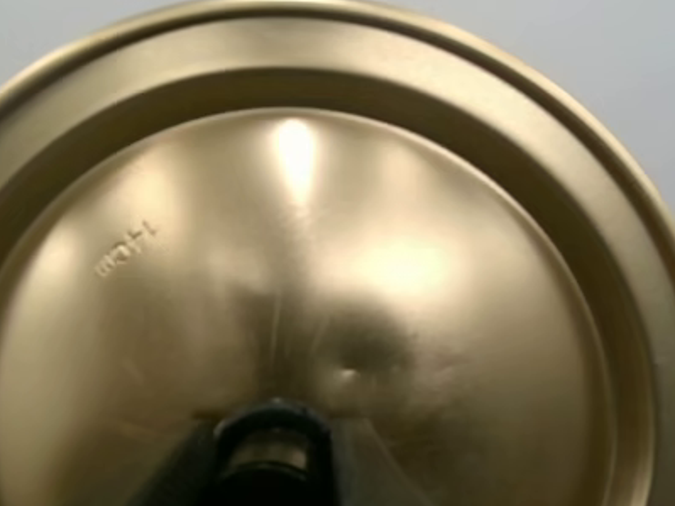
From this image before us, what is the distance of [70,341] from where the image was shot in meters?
0.15

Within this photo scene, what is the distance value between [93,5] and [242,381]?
24.1 centimetres

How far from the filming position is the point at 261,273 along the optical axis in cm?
14.8

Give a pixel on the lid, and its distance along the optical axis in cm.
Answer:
[281,215], 15.0 cm

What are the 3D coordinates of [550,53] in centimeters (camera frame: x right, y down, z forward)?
(10.4, -9.7, 32.3)

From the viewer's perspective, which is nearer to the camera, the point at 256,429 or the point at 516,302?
the point at 256,429

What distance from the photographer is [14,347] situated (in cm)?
15.1

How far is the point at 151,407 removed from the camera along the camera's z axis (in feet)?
0.49

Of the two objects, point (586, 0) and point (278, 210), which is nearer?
point (278, 210)

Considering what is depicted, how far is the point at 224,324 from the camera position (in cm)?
14.8

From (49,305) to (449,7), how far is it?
24.4 centimetres

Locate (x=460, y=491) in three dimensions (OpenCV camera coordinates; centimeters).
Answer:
(2.8, 5.4, 14.7)

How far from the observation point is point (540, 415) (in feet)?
0.49

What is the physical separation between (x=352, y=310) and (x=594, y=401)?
2.34 inches

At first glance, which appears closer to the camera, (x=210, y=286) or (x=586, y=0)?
(x=210, y=286)

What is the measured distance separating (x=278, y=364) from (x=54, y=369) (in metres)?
0.05

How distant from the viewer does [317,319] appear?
14.8 centimetres

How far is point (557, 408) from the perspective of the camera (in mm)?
148
